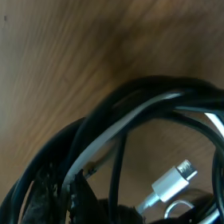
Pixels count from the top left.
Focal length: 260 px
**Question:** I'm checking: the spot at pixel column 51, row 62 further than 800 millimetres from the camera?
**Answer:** no

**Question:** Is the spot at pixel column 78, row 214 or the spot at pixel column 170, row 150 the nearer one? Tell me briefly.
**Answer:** The spot at pixel column 78, row 214, I think.

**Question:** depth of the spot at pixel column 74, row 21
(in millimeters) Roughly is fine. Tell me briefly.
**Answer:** About 255 millimetres from the camera.

